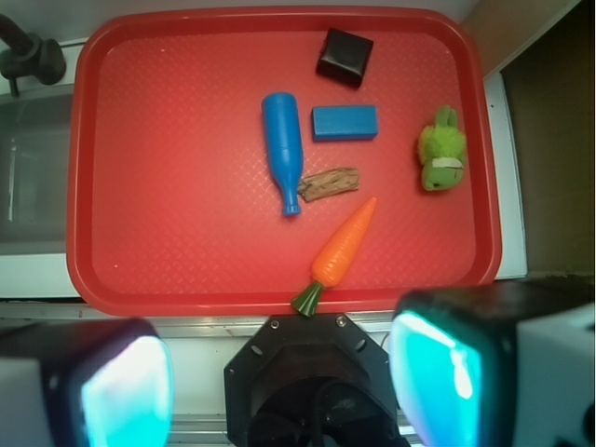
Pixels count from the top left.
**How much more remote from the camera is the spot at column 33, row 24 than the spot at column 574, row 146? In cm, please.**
4.4

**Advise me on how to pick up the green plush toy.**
Grip it gently around the middle of its body, since it is soft and can be squashed.

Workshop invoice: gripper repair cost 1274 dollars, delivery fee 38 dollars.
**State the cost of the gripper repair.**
The gripper repair cost 1274 dollars.

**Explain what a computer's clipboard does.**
It temporarily stores copied or cut data so that it can be pasted elsewhere.

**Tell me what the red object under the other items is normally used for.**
A tray is normally used for carrying or holding items such as food and dishes.

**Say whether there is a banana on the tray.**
No, there isn't.

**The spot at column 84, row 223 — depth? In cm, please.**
28.7

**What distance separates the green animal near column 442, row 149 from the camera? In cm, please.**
27.5

